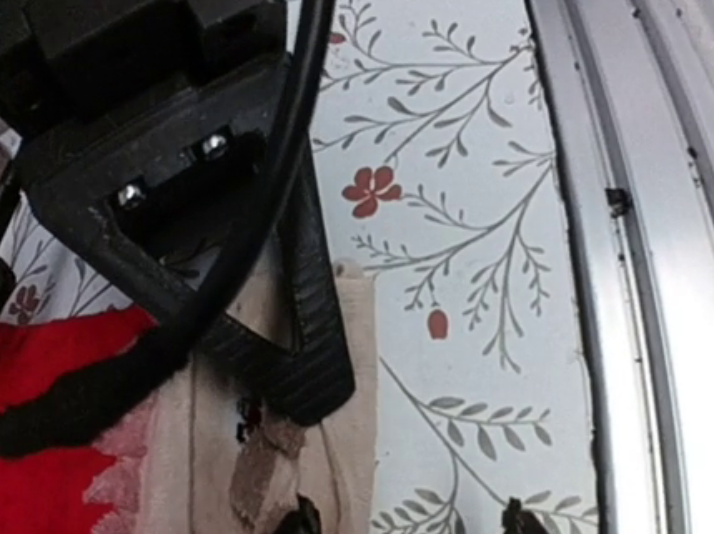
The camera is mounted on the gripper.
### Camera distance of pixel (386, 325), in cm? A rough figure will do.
I'd estimate 15 cm.

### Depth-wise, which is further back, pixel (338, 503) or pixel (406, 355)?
Pixel (406, 355) is the more distant one.

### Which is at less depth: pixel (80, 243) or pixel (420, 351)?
Pixel (80, 243) is closest.

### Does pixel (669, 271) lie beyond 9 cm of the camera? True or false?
true

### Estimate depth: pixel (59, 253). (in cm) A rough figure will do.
It's about 19 cm away.

